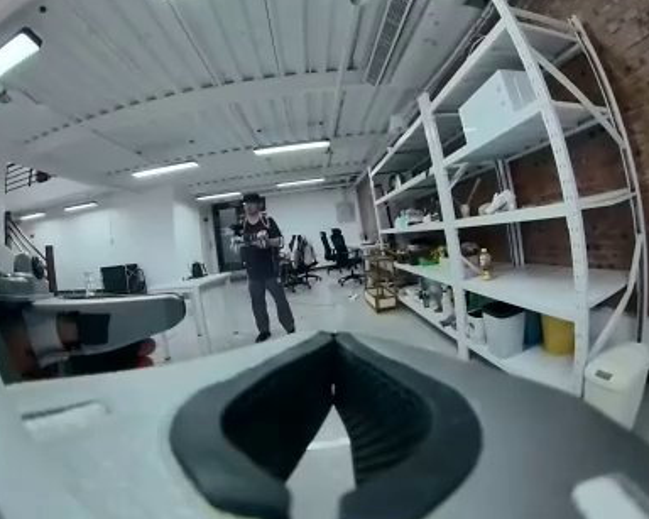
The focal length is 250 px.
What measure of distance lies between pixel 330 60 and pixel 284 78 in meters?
0.557

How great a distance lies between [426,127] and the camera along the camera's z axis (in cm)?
160.9

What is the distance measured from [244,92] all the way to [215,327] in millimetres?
3067

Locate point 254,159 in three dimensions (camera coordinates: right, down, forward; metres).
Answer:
(-1.485, -2.029, 4.911)

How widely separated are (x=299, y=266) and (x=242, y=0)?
4.634 m

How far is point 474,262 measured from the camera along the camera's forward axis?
2.050 meters

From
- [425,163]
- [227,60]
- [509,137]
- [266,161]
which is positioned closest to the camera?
[509,137]

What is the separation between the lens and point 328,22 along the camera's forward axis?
162.0 cm

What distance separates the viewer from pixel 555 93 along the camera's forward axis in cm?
99.0

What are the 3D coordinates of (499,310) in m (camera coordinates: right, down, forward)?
(1.081, 0.357, 1.422)

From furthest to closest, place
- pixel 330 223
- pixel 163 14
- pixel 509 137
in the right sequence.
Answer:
pixel 330 223, pixel 163 14, pixel 509 137

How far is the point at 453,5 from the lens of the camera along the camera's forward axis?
112.8 cm

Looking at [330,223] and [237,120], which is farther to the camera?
[330,223]

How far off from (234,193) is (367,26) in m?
4.681

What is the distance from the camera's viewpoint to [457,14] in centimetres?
120.9

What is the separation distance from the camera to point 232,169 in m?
5.312

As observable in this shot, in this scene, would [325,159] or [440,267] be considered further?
[325,159]

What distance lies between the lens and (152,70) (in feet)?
6.033

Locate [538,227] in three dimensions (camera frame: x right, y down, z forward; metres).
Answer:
(1.555, -0.168, 1.510)

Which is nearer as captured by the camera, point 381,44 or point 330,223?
point 381,44

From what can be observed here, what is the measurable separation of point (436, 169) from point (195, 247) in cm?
594.5

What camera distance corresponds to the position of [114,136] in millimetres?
2895

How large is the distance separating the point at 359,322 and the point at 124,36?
3751mm
